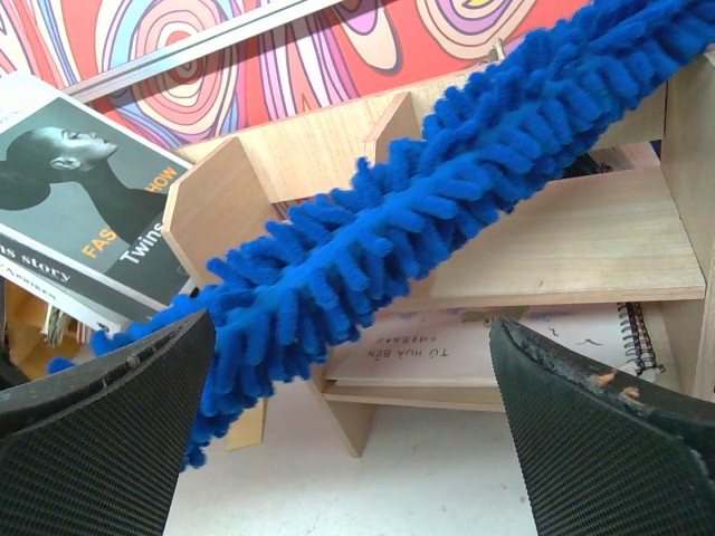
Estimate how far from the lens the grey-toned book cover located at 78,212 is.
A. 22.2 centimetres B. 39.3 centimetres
B. 39.3 centimetres
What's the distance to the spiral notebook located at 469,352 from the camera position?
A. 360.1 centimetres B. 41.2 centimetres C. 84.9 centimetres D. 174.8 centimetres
B. 41.2 centimetres
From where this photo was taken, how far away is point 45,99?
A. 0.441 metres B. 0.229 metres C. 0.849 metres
A. 0.441 metres
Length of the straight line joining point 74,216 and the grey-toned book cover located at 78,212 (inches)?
0.2 inches
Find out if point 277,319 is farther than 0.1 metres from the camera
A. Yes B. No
A. Yes
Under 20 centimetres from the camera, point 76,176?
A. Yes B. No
B. No
